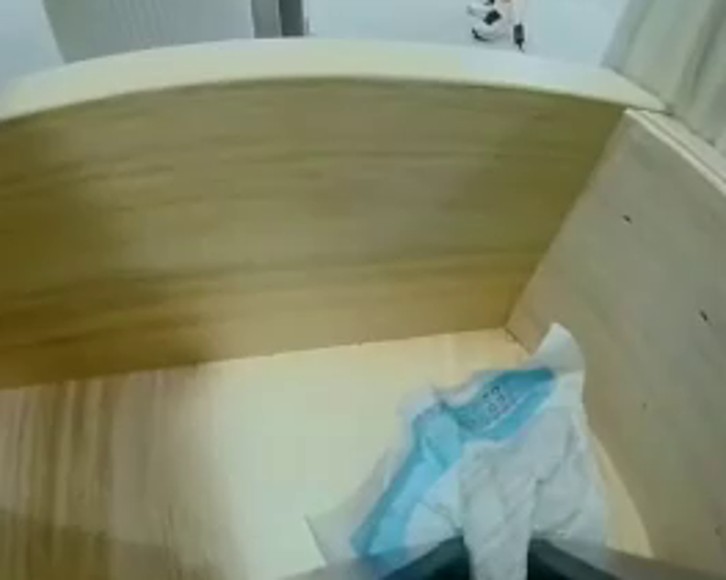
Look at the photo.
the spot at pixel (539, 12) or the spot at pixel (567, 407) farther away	The spot at pixel (539, 12)
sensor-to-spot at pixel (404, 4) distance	219 cm
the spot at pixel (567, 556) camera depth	7 cm
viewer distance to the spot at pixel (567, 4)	242 cm
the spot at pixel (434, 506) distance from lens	10 cm
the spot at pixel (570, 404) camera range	10 cm
